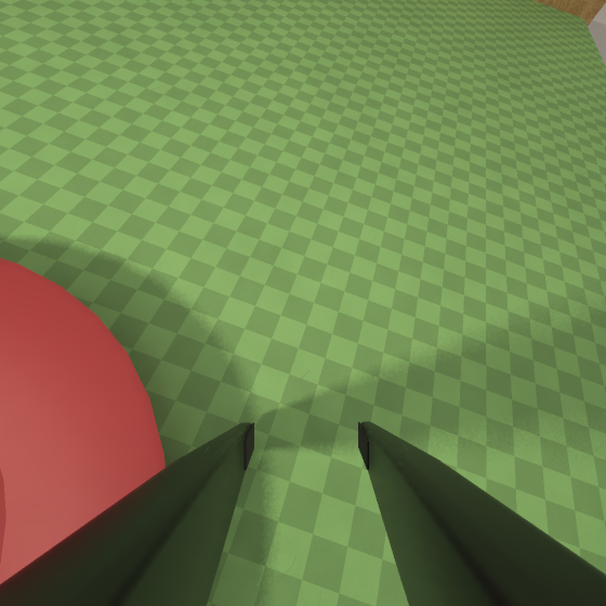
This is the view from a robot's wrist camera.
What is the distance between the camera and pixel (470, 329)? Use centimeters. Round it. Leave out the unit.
17
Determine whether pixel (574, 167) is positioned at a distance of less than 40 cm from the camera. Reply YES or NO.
YES
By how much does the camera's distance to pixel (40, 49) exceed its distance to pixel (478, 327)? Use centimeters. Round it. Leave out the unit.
5
